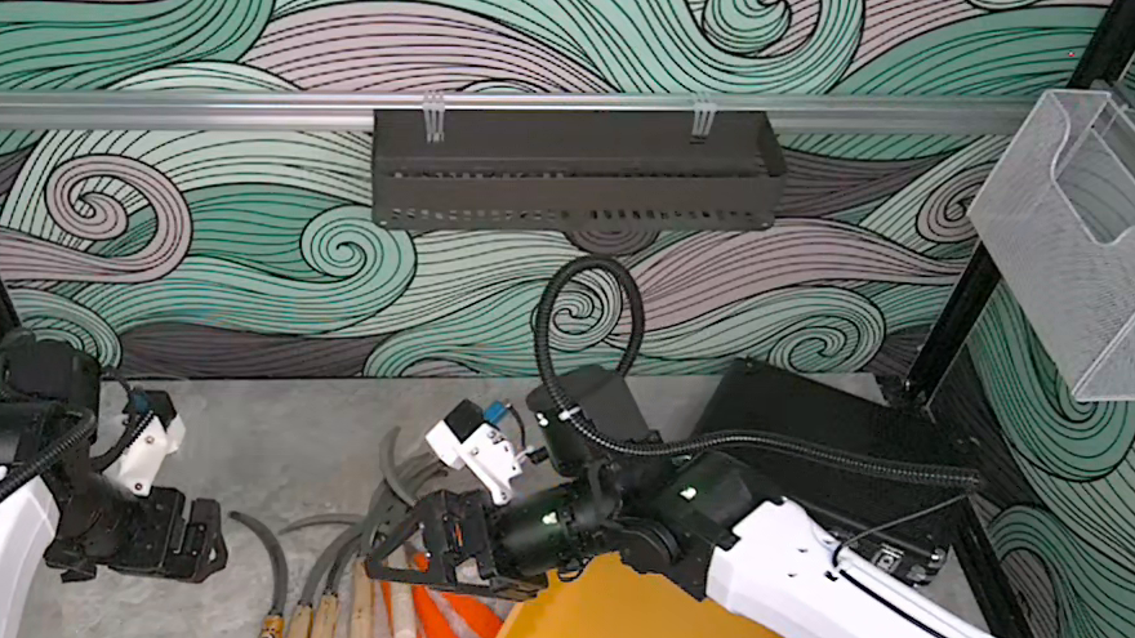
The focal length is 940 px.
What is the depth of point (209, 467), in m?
1.15
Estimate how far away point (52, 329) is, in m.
1.21
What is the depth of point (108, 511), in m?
0.67
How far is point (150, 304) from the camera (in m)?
1.18
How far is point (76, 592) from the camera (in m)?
1.04
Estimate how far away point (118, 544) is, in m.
0.69
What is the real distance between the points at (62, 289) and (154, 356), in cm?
13.9
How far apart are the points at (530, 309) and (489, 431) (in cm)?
53.0
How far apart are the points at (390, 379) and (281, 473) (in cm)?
22.2
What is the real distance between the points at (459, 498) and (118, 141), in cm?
62.9
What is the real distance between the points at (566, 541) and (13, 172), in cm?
78.4
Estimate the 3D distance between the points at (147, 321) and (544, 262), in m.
0.51
